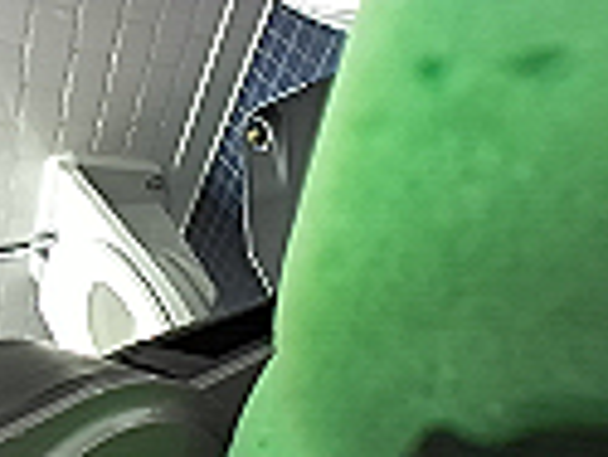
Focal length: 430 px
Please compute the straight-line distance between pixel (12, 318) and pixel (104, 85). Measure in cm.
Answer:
70.5 cm
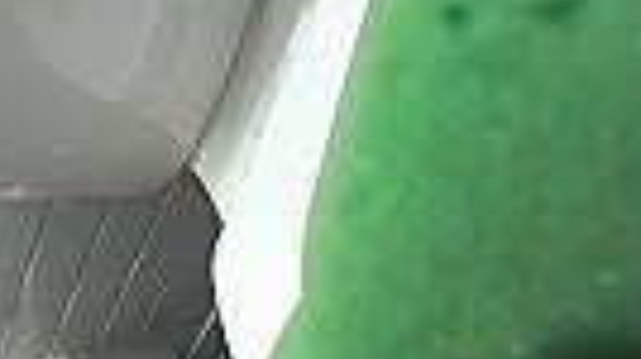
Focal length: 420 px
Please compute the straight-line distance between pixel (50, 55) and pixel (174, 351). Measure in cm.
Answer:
82.4 cm
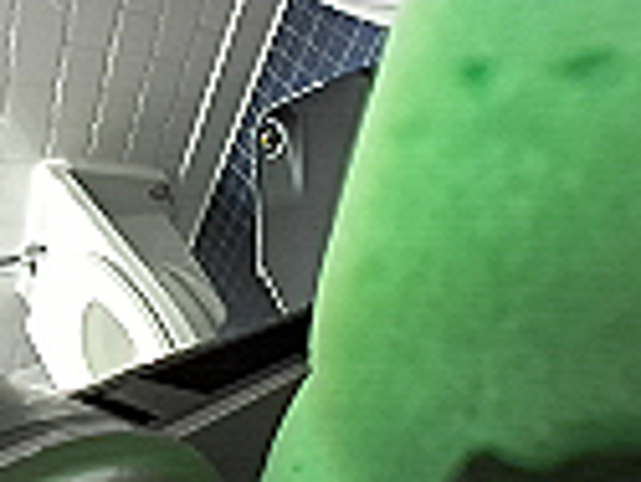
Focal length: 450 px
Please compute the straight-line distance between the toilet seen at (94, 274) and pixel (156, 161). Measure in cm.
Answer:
36.6 cm
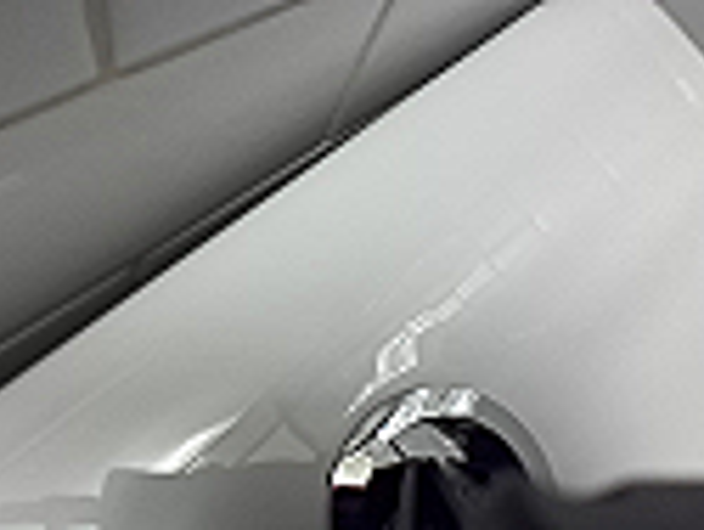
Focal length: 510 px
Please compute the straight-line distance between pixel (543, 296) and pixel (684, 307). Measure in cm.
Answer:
5.1 cm
